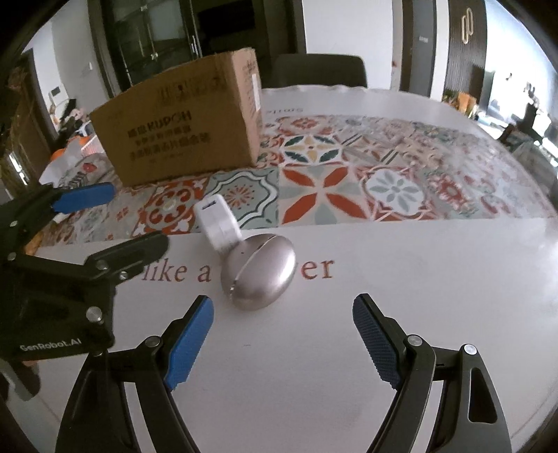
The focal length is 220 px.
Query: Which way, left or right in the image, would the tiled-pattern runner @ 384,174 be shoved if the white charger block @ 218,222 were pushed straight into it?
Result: Right
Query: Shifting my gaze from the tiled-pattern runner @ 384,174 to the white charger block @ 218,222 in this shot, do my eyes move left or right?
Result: Left
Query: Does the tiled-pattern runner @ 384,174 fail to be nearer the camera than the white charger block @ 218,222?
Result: Yes
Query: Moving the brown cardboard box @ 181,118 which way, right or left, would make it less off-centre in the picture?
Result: Right
